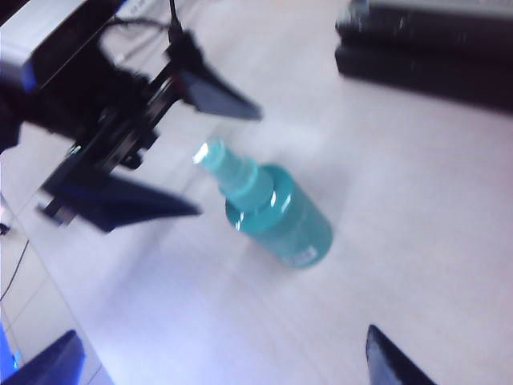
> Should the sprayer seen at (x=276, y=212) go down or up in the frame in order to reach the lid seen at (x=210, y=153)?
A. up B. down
A
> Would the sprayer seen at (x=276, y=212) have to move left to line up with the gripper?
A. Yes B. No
A
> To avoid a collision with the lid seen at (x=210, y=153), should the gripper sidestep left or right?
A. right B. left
A
